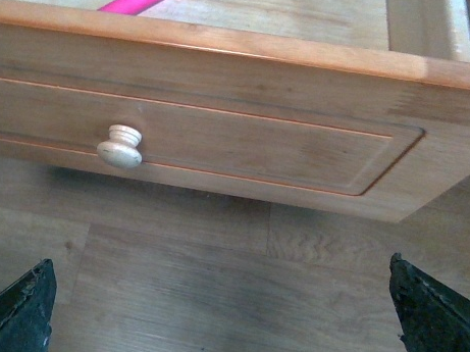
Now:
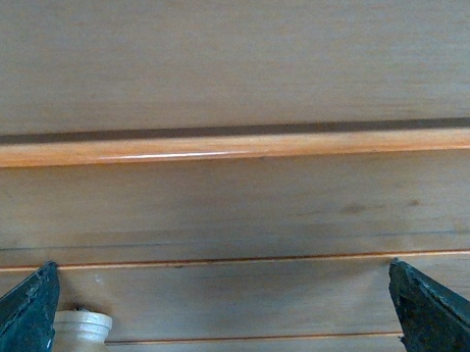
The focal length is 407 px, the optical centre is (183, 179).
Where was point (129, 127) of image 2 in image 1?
out of view
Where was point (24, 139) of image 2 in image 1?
out of view
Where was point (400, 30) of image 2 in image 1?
out of view
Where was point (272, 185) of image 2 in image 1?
out of view
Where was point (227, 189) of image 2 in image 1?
out of view
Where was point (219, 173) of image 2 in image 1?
out of view
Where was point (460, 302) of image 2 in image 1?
on the gripper
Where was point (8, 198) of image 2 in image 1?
out of view
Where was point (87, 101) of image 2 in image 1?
out of view
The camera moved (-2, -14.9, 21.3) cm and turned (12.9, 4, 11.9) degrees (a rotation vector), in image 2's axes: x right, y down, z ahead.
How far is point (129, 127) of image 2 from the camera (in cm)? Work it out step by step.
In image 1: out of view, so can't triangulate
Depth by eye ≈ 6.4 cm
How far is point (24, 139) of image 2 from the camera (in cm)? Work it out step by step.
In image 1: out of view, so can't triangulate
Depth by eye ≈ 6.6 cm
